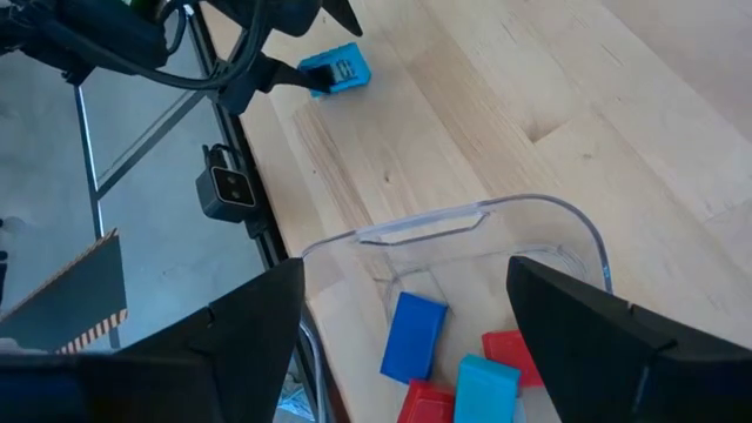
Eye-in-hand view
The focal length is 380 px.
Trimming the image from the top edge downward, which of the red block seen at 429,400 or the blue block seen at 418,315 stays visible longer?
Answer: the red block
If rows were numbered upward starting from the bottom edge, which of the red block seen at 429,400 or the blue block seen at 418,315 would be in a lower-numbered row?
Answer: the red block
